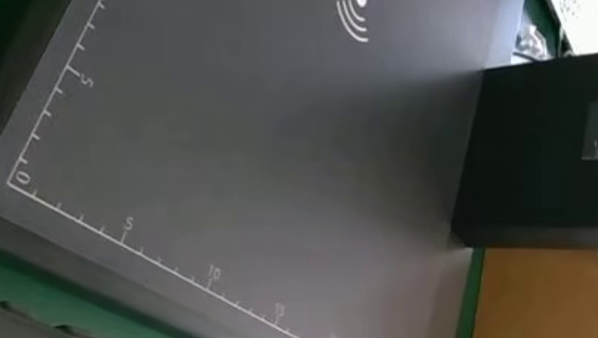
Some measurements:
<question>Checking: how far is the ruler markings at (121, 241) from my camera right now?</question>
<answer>It's 24.7cm away.</answer>
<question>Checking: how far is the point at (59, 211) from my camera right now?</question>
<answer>It's 22.9cm away.</answer>
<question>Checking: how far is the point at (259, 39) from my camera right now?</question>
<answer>It's 31.6cm away.</answer>
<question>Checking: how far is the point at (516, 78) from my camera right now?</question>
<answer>It's 50.1cm away.</answer>
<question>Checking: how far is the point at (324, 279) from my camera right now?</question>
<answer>It's 34.1cm away.</answer>
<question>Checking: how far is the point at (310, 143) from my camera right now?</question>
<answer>It's 34.1cm away.</answer>
